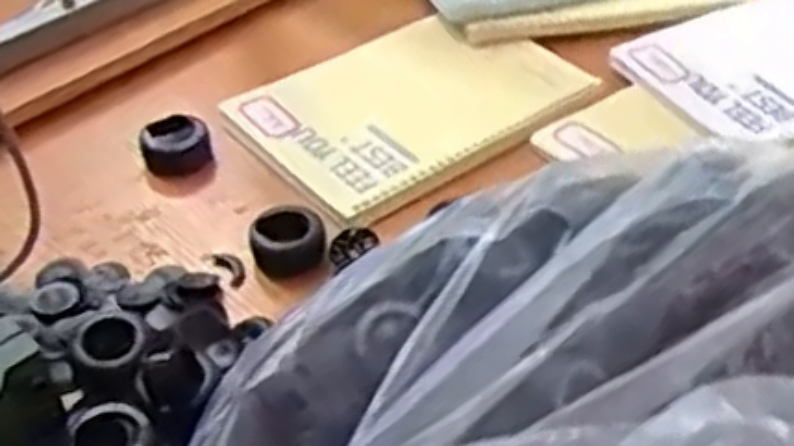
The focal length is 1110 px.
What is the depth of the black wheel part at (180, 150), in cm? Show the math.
Endpoints: (139, 146), (212, 146)
True span ≈ 5.3 cm
Apparent span = 212 − 139 = 73 px
Distance = focal length × true span ÷ apparent span = 1110 × 5.3 ÷ 73 = 80.6 cm
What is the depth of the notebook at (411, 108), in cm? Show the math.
Endpoints: (220, 113), (601, 86)
True span ≈ 28.5 cm
Apparent span = √((601 − 220)² + (113 − 86)²) = 382 px
Distance = focal length × true span ÷ apparent span = 1110 × 28.5 ÷ 382 = 82.8 cm
